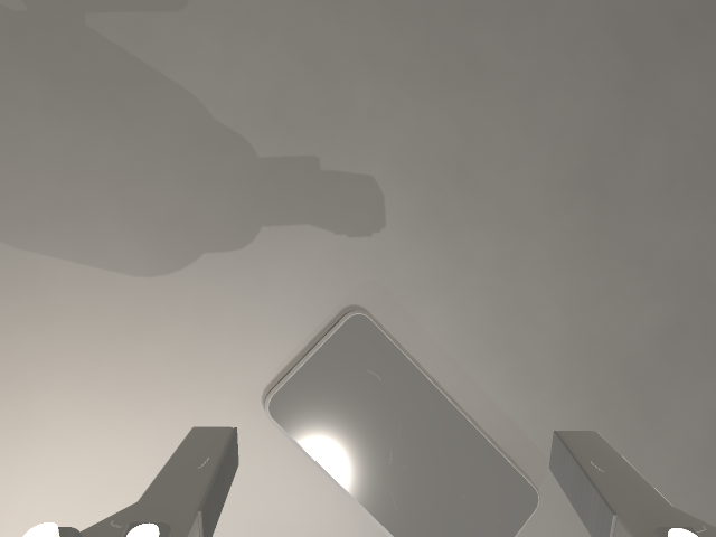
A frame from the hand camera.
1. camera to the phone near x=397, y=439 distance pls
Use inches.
9 inches
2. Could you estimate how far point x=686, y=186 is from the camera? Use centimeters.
30 centimeters
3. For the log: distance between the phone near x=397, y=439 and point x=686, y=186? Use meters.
0.25 meters
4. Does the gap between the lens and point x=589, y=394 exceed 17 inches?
no
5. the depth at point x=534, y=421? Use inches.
10 inches
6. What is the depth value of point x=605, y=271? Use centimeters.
29 centimeters
